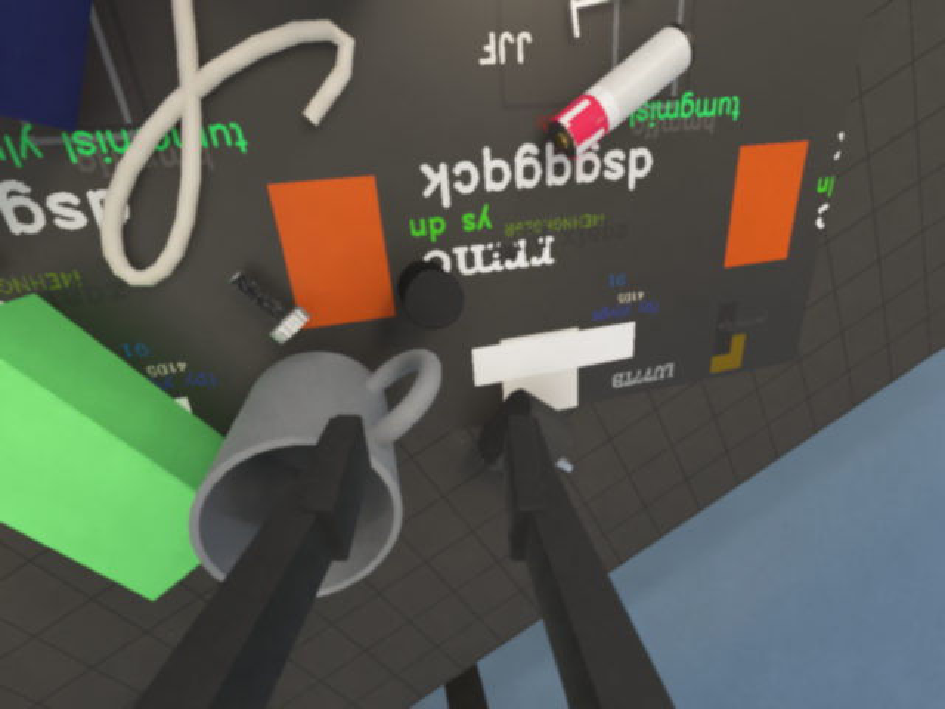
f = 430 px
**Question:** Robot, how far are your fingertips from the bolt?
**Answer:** 0.115 m.

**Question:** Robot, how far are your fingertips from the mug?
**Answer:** 0.060 m.

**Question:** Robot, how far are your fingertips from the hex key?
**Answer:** 0.204 m.

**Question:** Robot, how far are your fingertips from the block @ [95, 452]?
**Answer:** 0.144 m.

